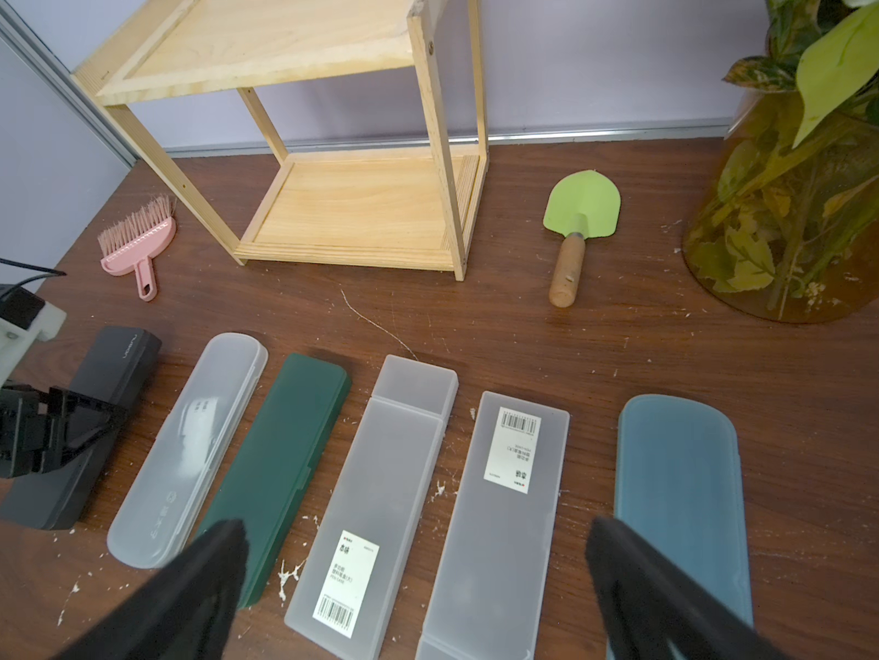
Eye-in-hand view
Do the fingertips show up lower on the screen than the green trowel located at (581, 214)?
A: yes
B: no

A: yes

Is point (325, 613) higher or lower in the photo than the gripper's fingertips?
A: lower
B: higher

A: lower

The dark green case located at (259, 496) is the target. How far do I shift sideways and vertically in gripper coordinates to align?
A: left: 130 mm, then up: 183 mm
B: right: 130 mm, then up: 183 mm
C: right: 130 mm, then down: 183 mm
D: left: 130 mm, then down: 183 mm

D: left: 130 mm, then down: 183 mm

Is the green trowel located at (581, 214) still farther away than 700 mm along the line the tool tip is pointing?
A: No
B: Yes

A: No

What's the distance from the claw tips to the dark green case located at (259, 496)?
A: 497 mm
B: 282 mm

B: 282 mm

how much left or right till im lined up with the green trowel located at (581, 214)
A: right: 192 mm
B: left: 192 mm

A: right: 192 mm

